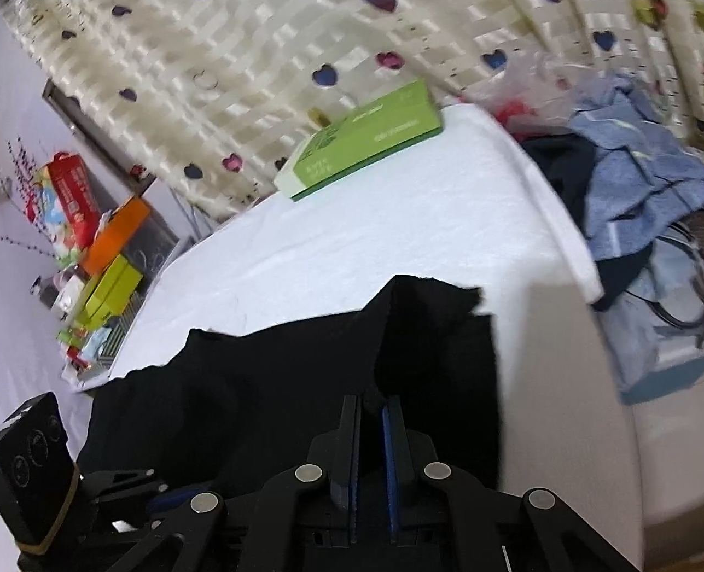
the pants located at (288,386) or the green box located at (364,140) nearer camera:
The pants.
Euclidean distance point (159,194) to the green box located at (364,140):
73.1 cm.
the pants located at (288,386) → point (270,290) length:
14.5 cm.
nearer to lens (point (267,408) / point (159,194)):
Point (267,408).
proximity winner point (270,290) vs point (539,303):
Point (539,303).
